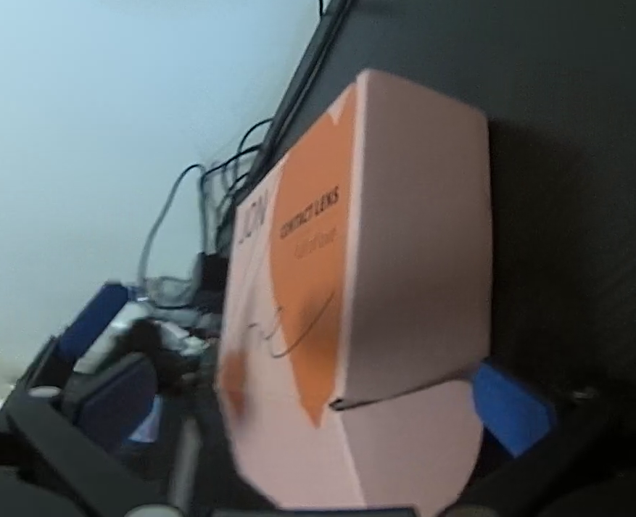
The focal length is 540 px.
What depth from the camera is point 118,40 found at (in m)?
0.489

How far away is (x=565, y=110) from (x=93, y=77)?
512 millimetres

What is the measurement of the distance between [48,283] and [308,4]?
68.8cm

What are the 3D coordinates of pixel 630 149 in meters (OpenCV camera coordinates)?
(0.089, -0.030, 0.132)

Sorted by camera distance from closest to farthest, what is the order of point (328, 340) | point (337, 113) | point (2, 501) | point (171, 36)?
1. point (2, 501)
2. point (328, 340)
3. point (337, 113)
4. point (171, 36)

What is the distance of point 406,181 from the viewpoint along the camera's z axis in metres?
0.177

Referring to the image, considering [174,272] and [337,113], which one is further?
[174,272]

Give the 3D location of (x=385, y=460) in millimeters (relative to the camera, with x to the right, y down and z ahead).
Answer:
(19, 56, 141)

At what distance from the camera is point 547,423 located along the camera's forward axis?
91mm

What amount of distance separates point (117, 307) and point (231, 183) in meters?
0.362

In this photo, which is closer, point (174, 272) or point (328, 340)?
point (328, 340)

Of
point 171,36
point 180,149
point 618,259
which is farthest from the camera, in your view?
point 180,149

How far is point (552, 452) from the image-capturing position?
0.238 ft

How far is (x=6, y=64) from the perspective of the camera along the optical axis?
1.640ft

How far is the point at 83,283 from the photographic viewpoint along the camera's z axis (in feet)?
2.857

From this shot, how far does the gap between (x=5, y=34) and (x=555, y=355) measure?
58.0 cm

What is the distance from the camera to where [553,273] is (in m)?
0.156

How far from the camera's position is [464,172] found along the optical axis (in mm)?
188

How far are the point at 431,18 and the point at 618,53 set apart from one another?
0.468 feet

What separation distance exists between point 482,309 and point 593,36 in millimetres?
98

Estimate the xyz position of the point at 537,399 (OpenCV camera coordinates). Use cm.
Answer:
(4.3, 2.8, 9.7)

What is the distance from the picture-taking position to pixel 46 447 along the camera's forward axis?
7.2 cm
